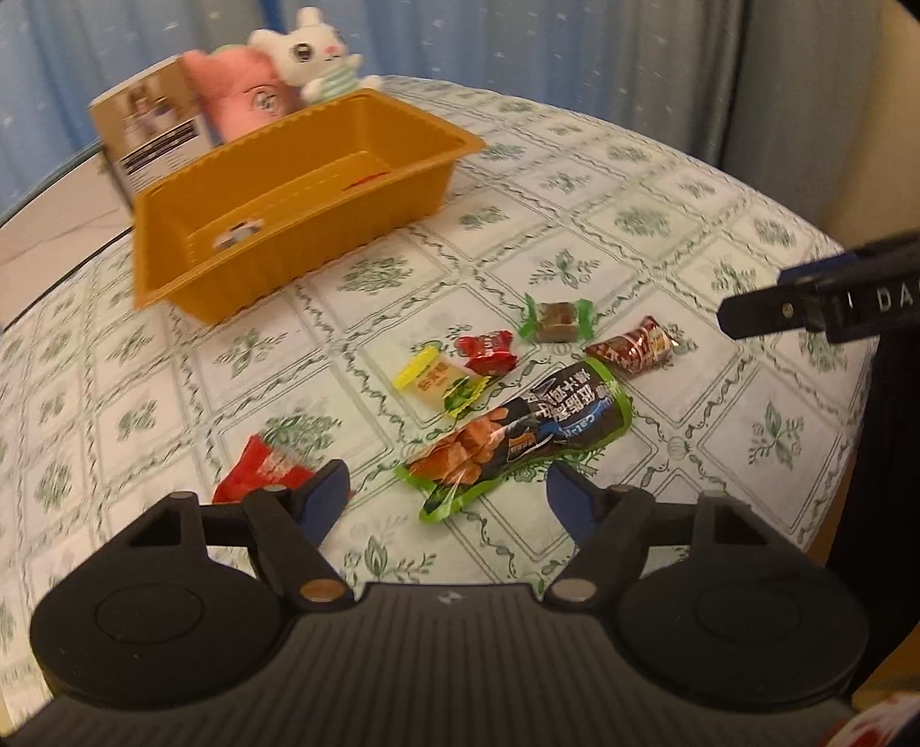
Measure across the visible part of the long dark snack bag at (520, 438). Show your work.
Physical span ~ 10.3 cm
Endpoints: (423, 490), (620, 387)
Span in the image = sqrt((620 - 423)**2 + (490 - 387)**2) = 222 px
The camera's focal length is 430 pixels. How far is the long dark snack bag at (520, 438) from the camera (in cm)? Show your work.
Distance = focal length * physical span / span in the image = 430 * 10.3 / 222 = 20.0 cm
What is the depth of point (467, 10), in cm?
65.6
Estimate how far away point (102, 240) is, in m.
0.394
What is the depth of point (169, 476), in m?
0.207
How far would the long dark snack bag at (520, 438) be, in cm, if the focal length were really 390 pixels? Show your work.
Distance = focal length * physical span / span in the image = 390 * 10.3 / 222 = 18.1 cm
